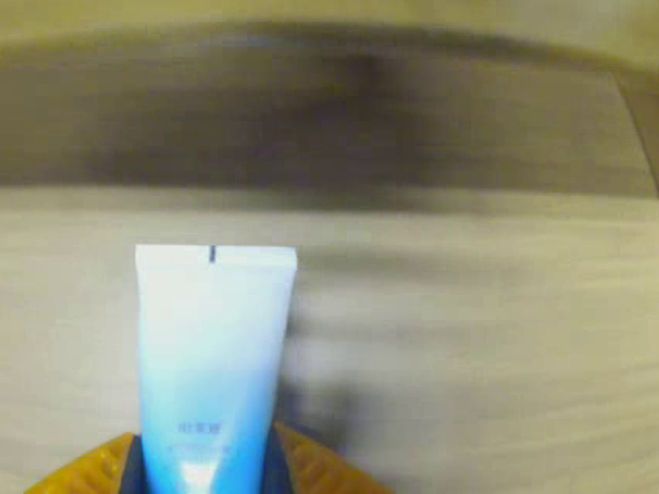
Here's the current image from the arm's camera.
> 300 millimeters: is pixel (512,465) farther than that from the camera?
No
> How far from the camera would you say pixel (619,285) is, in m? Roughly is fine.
0.23 meters
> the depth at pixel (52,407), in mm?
174 millimeters
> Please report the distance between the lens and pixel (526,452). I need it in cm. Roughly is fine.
19 centimeters
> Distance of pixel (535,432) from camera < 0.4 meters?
Yes
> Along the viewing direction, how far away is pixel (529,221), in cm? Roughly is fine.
24 centimeters
